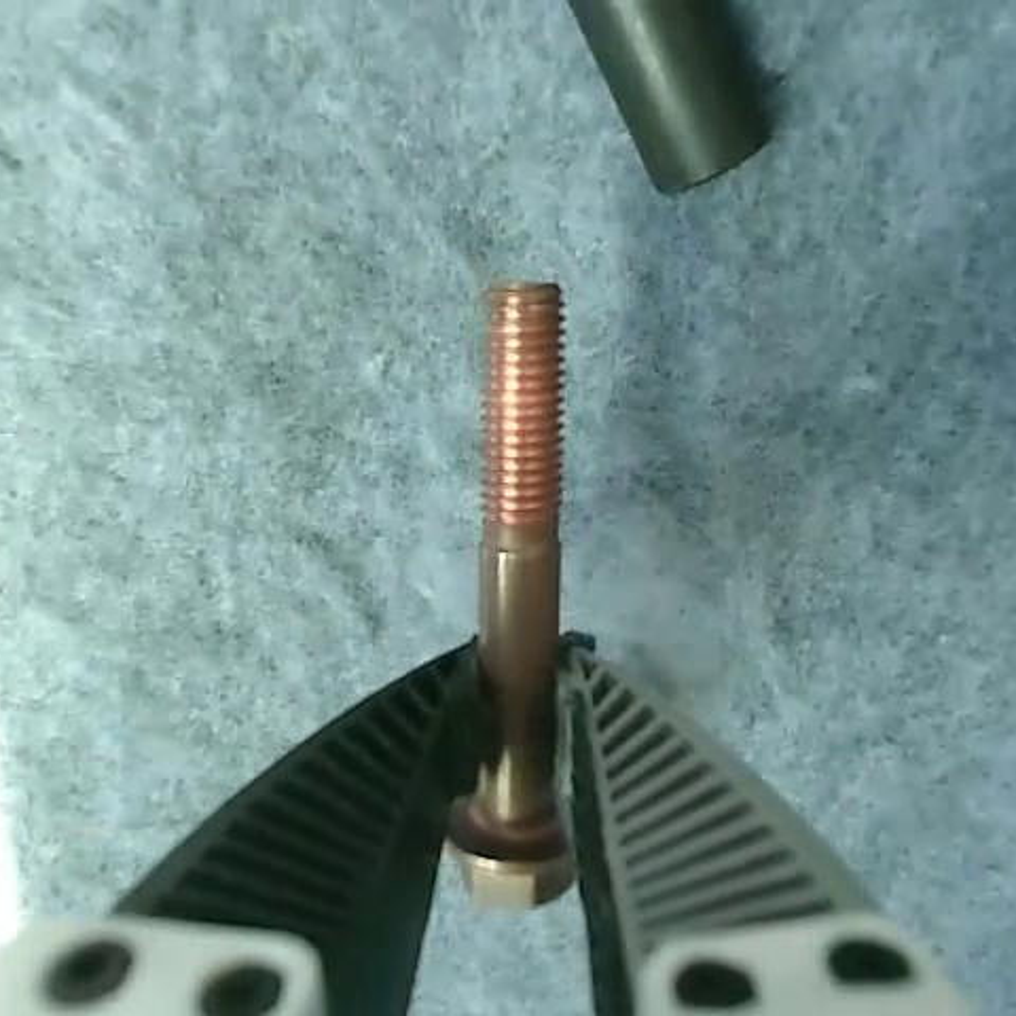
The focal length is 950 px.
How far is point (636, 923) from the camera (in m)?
0.080
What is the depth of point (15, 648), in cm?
17.0
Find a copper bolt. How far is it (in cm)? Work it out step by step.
Location: (504, 830)
Opposite edges: (502, 284), (511, 904)
Span in pixels = sqrt((511 - 502)^2 + (904 - 284)^2) = 620 px
Actual span: about 7.9 cm
Distance from the camera = focal length * actual span / span in pixels = 950 * 7.9 / 620 = 12.1 cm
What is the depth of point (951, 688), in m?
0.187
